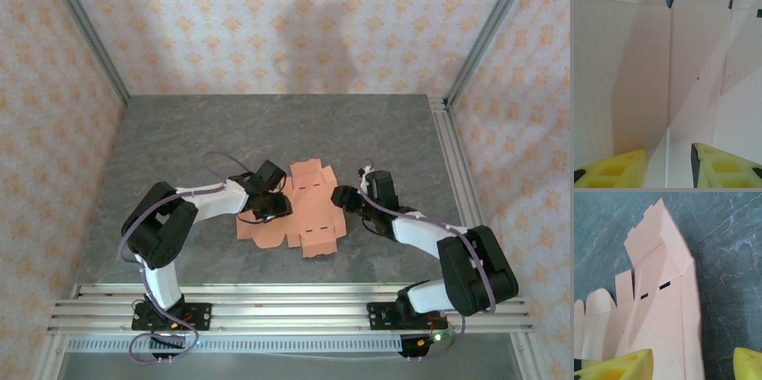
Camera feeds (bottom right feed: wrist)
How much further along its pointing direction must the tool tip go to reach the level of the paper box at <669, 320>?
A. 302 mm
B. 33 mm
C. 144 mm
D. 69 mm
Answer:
D
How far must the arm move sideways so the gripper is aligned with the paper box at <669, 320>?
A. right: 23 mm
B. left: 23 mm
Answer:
B
